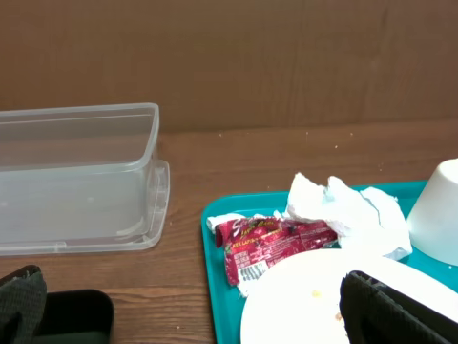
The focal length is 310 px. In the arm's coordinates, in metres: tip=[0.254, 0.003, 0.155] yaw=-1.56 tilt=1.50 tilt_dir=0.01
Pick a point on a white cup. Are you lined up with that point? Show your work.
White cup: pixel (453, 218)
Spot straight below the gripper: below the image
Offset right in the image ≈ 0.235 m
Offset up in the image ≈ 0.156 m
Image right, in the arm's axes = (cos(yaw), sin(yaw)) = (cos(-1.56), sin(-1.56)) = (0.011, -1.000)
Image up, in the arm's axes = (-sin(yaw), cos(yaw)) = (1.000, 0.011)
Move = offset right * image right + offset up * image up = 0.235 * (0.011, -1.000) + 0.156 * (1.000, 0.011) = (0.159, -0.233) m
New position = tip + move = (0.254, 0.003) + (0.159, -0.233) = (0.413, -0.230) m
Distance to move = sqrt(0.159^2 + (-0.233)^2) = 0.282 m
Lined up (within 0.02 m)? 0.282 >= 0.02, so no
